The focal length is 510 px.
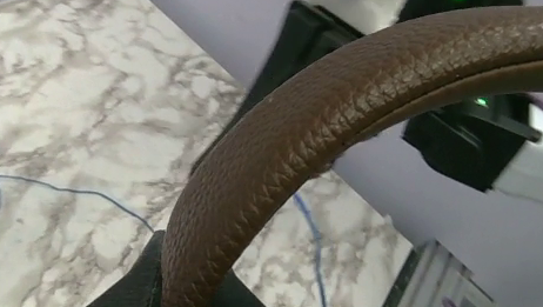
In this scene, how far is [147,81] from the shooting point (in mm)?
783

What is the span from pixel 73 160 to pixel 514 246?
683mm

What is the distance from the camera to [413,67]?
81 millimetres

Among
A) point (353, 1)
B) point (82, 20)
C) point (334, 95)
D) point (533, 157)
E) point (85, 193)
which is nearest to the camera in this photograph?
point (334, 95)

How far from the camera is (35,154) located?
0.609m

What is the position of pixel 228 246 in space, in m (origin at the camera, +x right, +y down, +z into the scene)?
(-0.007, 0.015, 0.082)

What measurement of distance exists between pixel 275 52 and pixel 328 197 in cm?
53.9

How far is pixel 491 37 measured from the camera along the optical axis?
83 mm

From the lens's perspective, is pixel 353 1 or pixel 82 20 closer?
pixel 353 1

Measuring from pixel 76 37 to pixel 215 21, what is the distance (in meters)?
0.249

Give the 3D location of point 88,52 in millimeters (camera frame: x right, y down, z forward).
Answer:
(-280, -154, 755)

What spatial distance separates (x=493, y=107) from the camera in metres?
0.388

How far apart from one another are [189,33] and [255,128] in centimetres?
86.6

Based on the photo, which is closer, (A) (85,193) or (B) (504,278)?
(A) (85,193)

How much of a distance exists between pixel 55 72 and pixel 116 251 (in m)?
0.285

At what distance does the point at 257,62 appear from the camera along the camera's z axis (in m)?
0.899

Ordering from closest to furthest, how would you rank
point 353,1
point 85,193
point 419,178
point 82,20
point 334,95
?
point 334,95
point 353,1
point 85,193
point 82,20
point 419,178

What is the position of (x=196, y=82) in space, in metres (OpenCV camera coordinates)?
(-0.126, -0.116, 0.840)

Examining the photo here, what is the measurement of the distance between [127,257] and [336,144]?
1.842ft

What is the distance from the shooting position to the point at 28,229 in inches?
21.60

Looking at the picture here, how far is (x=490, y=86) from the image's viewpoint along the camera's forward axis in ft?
0.281

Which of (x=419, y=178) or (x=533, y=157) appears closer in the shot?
(x=533, y=157)

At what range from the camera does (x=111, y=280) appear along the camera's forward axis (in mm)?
566
